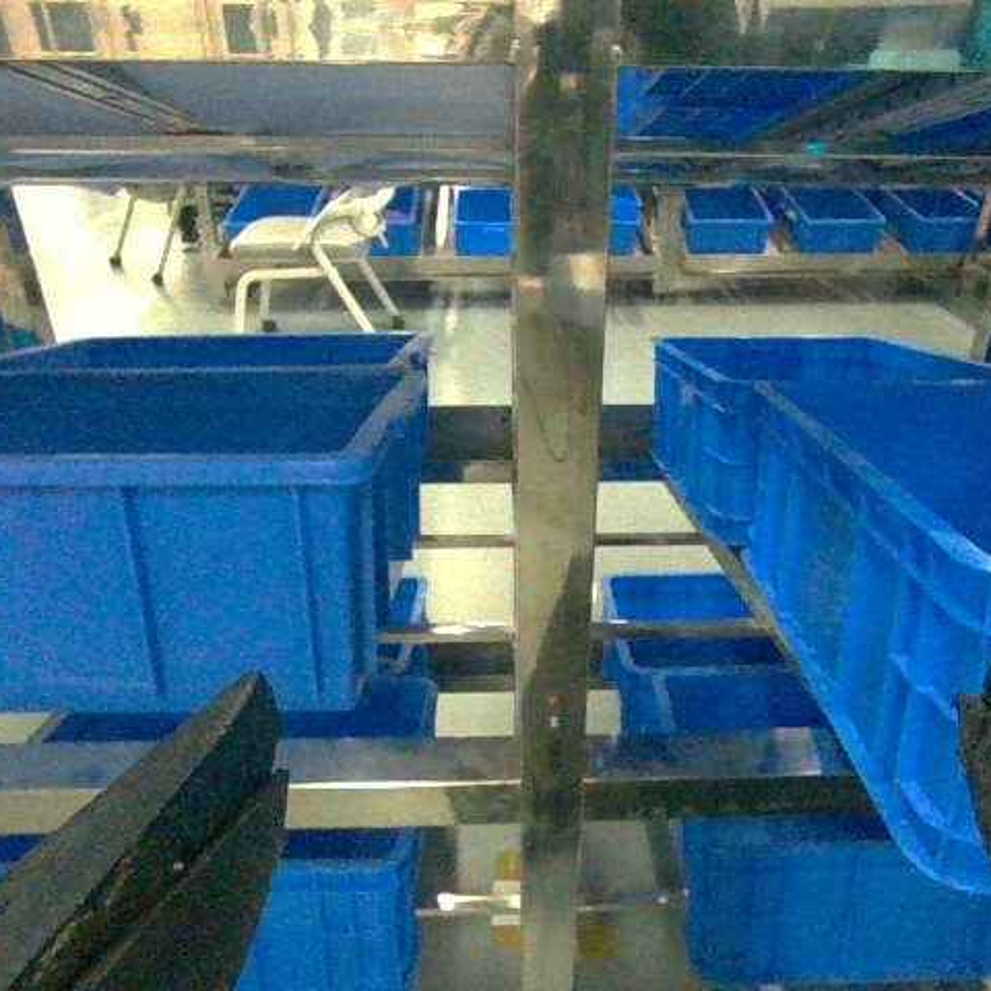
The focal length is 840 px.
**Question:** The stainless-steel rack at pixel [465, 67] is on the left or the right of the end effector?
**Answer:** From what I can see, left.

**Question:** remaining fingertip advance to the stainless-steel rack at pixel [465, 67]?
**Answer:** Estimated 27.7 cm.

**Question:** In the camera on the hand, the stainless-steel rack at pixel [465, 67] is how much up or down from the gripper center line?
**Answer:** Looks like 5.5 cm up.

